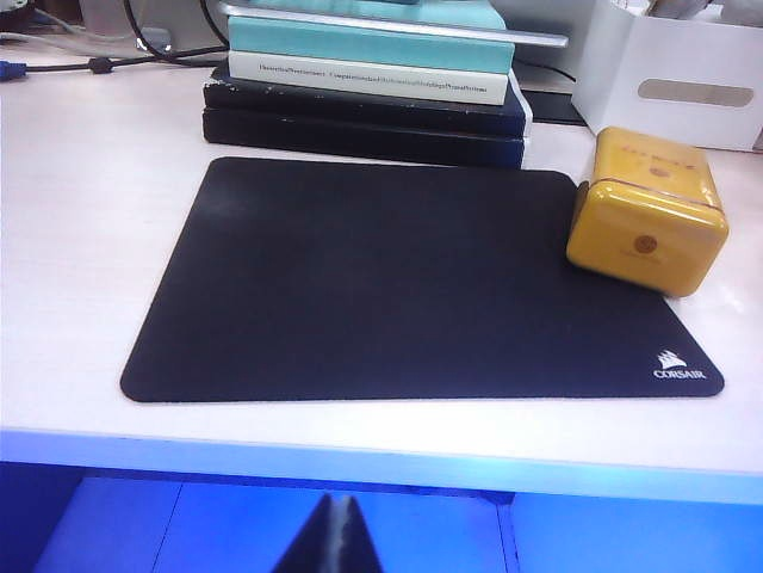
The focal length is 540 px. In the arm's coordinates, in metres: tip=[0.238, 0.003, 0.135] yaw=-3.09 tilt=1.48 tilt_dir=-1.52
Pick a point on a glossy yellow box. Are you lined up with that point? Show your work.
Glossy yellow box: at (646, 211)
Where the gripper would land if it went straight down: below the picture
Gap right in the picture ≈ 0.164 m
Gap up in the picture ≈ 0.246 m
Picture right, in the arm's axes = (cos(yaw), sin(yaw)) = (cos(-3.09), sin(-3.09)) = (-0.999, -0.052)
Picture up, in the arm's axes = (-sin(yaw), cos(yaw)) = (0.052, -0.999)
Move = gap right × picture right + gap up × picture up = 0.164 × (-0.999, -0.052) + 0.246 × (0.052, -0.999) = (-0.151, -0.254) m
Goal = tip + move = (0.238, 0.003) + (-0.151, -0.254) = (0.087, -0.251) m
Distance to move = √((-0.151)² + (-0.254)²) = 0.295 m
Lined up (within 0.02 m)? 0.295 ≥ 0.02, so no
